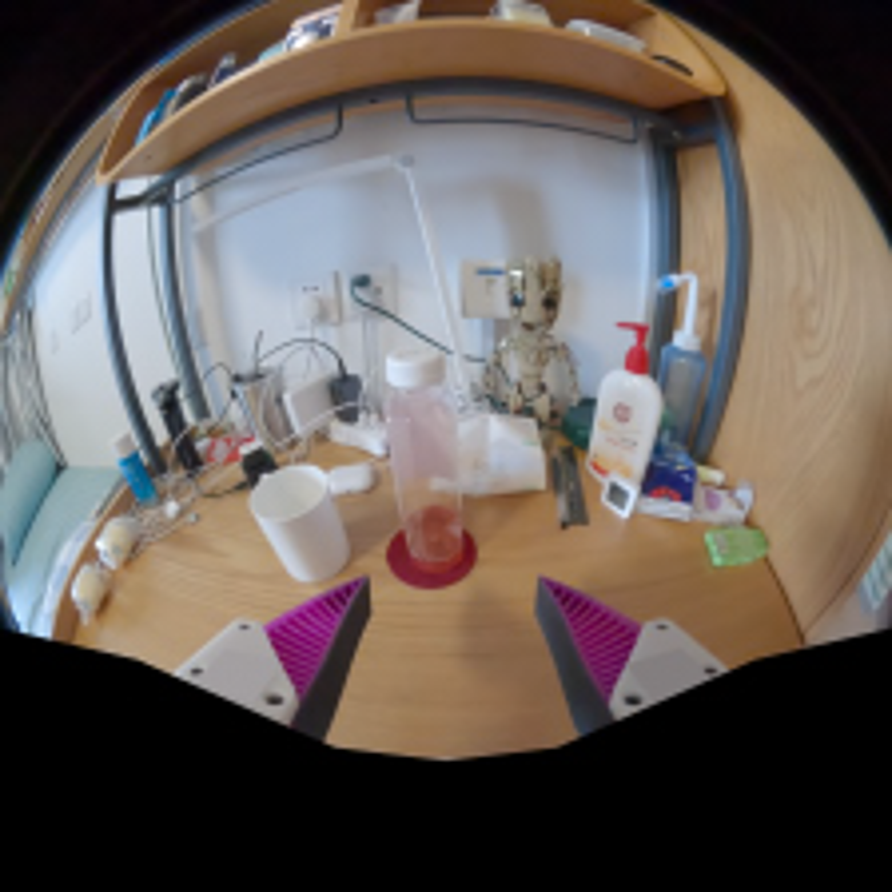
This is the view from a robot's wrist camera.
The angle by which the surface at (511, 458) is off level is 70 deg.
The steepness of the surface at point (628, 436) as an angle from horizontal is 90 deg.
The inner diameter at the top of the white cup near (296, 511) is 73 millimeters.
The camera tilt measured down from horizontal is 34 deg.
